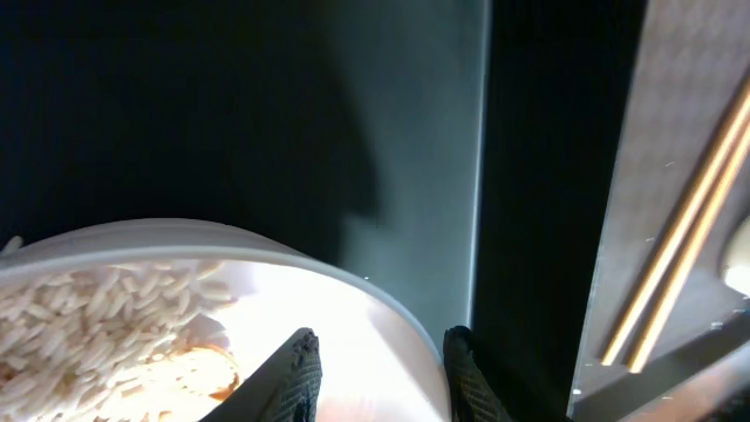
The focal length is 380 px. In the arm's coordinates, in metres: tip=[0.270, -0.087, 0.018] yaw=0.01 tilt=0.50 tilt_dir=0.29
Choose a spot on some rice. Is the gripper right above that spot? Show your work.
Rice: pixel (91, 318)
Where the gripper would land: (343, 307)
Error right in the image ≈ -0.061 m
Error up in the image ≈ 0.010 m, ignoring height (the point only appears below the landing spot because of the viewpoint)
Image right, in the arm's axes = (cos(yaw), sin(yaw)) = (cos(0.01), sin(0.01)) = (1.000, 0.010)
Image up, in the arm's axes = (-sin(yaw), cos(yaw)) = (-0.010, 1.000)
Move = error right × image right + error up × image up = -0.061 × (1.000, 0.010) + 0.010 × (-0.010, 1.000) = (-0.061, 0.009) m
New position = tip + move = (0.270, -0.087) + (-0.061, 0.009) = (0.209, -0.078) m
Length of the move = √((-0.061)² + 0.009²) = 0.062 m
Lined up (within 0.02 m)? 0.062 ≥ 0.02, so no
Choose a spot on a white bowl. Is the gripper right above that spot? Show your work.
White bowl: pixel (295, 291)
Where the gripper would land: (343, 307)
Error right in the image ≈ -0.013 m
Error up in the image ≈ 0.007 m
Image right, in the arm's axes = (cos(yaw), sin(yaw)) = (cos(0.01), sin(0.01)) = (1.000, 0.010)
Image up, in the arm's axes = (-sin(yaw), cos(yaw)) = (-0.010, 1.000)
Move = error right × image right + error up × image up = -0.013 × (1.000, 0.010) + 0.007 × (-0.010, 1.000) = (-0.013, 0.007) m
New position = tip + move = (0.270, -0.087) + (-0.013, 0.007) = (0.257, -0.080) m
Length of the move = √((-0.013)² + 0.007²) = 0.015 m
Lined up (within 0.02 m)? 0.015 < 0.02, so yes
